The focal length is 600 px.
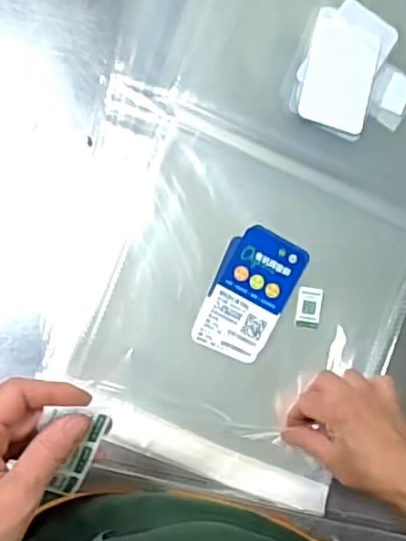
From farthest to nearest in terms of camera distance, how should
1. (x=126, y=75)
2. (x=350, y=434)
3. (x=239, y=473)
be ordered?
(x=126, y=75) → (x=239, y=473) → (x=350, y=434)

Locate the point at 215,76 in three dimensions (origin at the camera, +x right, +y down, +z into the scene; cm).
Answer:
(1.1, -16.9, 54.2)

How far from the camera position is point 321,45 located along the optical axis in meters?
0.56

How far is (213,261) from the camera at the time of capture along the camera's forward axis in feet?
1.71

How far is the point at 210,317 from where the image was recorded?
515 millimetres

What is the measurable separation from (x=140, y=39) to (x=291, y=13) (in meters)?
0.14

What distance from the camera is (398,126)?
55.2 centimetres

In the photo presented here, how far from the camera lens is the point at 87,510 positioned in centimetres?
40.6

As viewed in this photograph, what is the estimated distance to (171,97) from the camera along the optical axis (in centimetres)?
53.8

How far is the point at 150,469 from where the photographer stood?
483 mm

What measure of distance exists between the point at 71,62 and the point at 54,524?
0.38 m

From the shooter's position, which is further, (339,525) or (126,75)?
(126,75)

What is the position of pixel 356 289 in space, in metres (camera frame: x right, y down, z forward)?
(0.137, 0.017, 0.534)

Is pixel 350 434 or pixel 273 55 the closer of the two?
pixel 350 434

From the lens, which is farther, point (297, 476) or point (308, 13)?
point (308, 13)

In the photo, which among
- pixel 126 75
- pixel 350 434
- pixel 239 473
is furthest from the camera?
pixel 126 75

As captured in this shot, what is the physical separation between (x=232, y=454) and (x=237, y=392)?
5.2 cm

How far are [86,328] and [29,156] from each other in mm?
156

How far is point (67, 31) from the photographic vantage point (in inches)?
21.59

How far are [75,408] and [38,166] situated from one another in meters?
0.26

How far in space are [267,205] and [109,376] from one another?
20.2cm

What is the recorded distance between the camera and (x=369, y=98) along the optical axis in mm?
553

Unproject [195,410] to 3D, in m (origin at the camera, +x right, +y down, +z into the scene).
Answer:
(-0.006, 0.119, 0.503)
